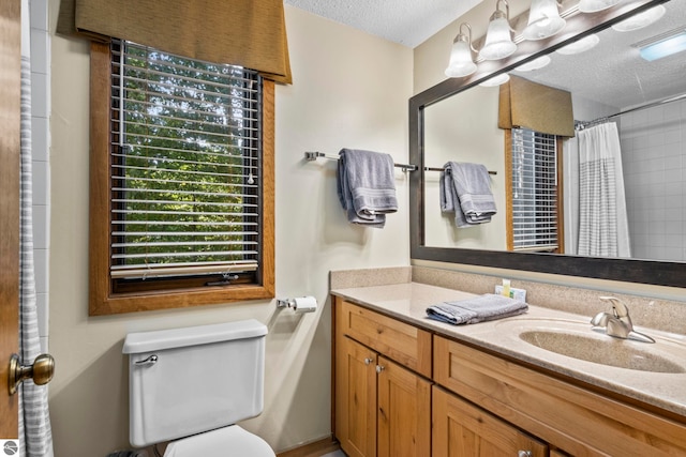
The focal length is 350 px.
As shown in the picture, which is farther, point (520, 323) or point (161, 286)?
point (161, 286)

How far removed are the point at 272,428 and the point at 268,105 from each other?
1575mm

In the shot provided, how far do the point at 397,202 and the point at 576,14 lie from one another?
1.06 m

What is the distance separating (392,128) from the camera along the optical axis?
6.88 feet

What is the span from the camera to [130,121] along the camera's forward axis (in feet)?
4.79

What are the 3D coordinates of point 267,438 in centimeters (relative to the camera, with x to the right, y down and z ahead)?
(-36, 101, 170)

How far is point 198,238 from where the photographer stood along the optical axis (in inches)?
62.7

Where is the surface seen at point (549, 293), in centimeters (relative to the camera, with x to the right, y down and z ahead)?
(83, 26, 142)

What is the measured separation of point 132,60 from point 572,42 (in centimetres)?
176

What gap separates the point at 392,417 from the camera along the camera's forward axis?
4.55 feet

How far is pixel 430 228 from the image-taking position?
6.66 ft

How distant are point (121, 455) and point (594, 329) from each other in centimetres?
176

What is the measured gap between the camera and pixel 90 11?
4.32 ft

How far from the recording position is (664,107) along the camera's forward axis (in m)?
1.15

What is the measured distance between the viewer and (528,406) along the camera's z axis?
906 millimetres

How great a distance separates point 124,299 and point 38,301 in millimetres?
265

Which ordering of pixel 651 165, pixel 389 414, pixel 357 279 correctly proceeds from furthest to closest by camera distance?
pixel 357 279 → pixel 389 414 → pixel 651 165

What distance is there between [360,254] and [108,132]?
4.22 ft

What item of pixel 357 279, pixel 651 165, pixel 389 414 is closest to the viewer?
pixel 651 165

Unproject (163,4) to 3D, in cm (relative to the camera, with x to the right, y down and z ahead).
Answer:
(-74, -92, 145)

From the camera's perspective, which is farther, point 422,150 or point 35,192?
point 422,150

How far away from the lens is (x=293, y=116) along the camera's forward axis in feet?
5.86
